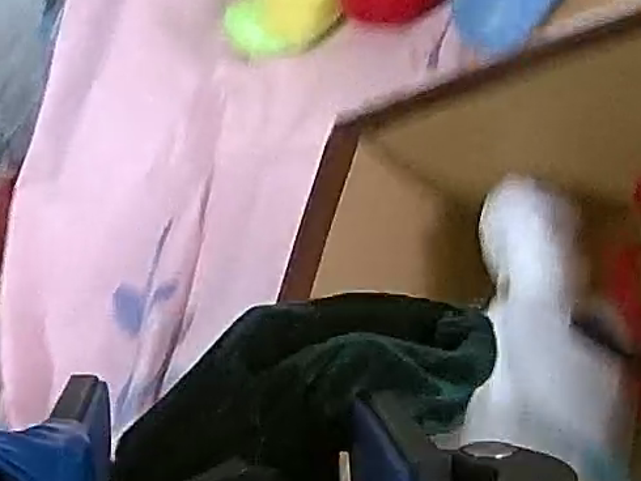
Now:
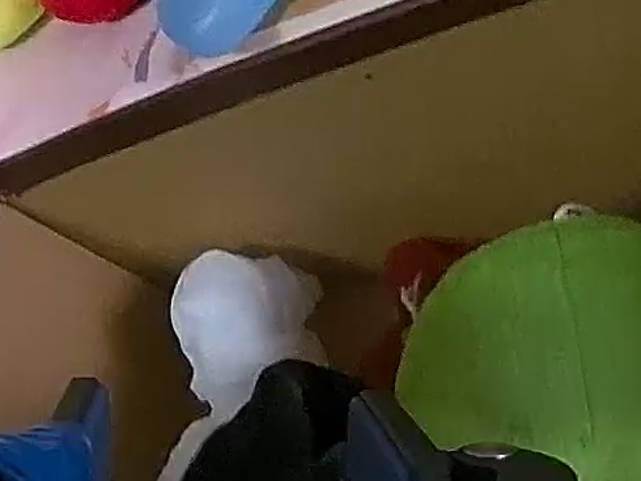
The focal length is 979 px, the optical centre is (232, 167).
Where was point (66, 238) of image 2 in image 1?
[403, 171]
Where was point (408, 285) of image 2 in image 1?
out of view
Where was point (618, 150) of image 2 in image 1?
out of view
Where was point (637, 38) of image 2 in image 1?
out of view
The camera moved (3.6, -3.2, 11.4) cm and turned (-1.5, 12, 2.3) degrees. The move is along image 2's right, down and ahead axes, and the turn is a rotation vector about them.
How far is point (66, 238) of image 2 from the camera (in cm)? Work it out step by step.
Same point in image 1: (403, 171)
Lens distortion: small
Without the rotation = (403, 171) rotated by (1.5, -12, -2.3) degrees = (196, 143)
Parallax in x = 196 - 66 = 130 px
Pixels from centre = 196 - 232 = -36 px
Depth = (focal length · move right - pixels from centre · move ahead) / parallax = (979 · 3.6 - (-36) · 11.4) / 130 = (3524.4 - (-410.4)) / 130 = 3934.8 / 130 = 30.3 cm
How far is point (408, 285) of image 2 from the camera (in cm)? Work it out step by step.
Same point in image 1: out of view, so can't triangulate
Depth ≈ 26.6 cm
